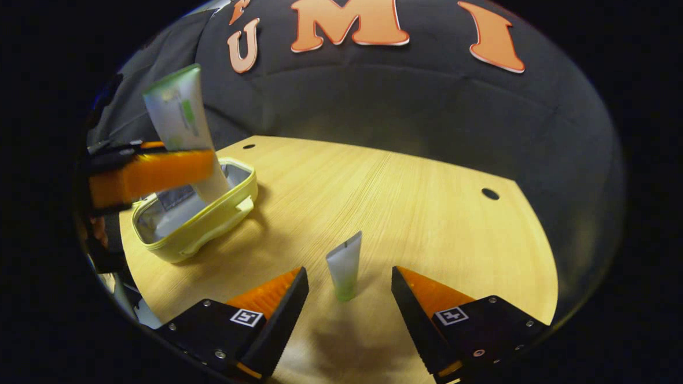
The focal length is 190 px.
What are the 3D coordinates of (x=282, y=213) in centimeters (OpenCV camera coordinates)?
(-11.2, 4.4, 34.7)

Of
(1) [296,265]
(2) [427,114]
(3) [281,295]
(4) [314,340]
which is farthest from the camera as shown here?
(2) [427,114]

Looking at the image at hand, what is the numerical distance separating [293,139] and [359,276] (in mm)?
682

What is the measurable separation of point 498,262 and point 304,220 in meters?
0.357

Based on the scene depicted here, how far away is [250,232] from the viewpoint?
299 millimetres

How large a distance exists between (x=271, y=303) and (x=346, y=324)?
0.448 ft

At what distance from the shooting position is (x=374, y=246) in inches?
10.83

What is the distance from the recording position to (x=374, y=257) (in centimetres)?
25.7

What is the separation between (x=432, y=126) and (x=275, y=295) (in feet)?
1.875

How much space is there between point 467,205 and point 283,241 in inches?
14.90

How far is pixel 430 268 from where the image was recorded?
0.761ft

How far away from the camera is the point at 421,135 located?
0.519 meters

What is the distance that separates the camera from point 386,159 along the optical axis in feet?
1.814

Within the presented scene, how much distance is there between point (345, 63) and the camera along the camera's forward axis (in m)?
0.435

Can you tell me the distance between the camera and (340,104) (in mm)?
555

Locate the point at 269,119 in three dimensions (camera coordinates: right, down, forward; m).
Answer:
(-0.300, -0.352, 0.712)

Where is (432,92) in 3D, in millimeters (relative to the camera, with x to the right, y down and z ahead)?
(241, -310, 406)

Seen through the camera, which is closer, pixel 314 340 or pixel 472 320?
pixel 472 320

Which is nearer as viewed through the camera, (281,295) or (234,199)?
(281,295)

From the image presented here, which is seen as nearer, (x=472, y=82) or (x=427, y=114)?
(x=472, y=82)

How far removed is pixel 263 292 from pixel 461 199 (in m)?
0.423

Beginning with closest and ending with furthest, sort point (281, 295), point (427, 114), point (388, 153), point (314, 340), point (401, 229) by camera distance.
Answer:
point (281, 295) → point (314, 340) → point (401, 229) → point (427, 114) → point (388, 153)

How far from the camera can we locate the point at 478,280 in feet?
0.654
